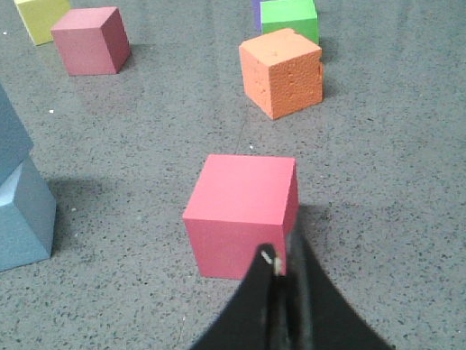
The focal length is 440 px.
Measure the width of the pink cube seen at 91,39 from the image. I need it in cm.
8.3 centimetres.

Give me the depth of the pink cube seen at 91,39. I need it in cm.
51.3 centimetres.

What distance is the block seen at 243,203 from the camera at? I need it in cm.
27.4 centimetres.

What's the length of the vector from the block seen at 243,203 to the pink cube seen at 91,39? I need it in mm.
347 millimetres.

